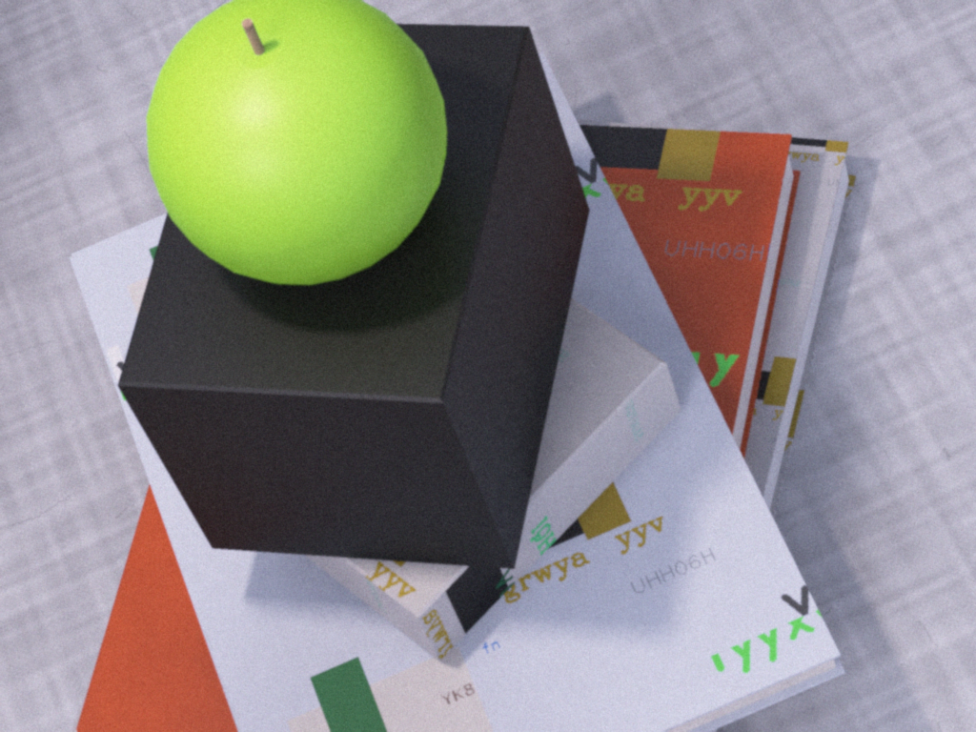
the surface at (904, 514) to the box at (383, 352) depth separation: 12.1cm
Euclidean distance the box at (383, 352) to the surface at (950, 390): 20.3cm
camera depth of the surface at (950, 390): 88.8cm
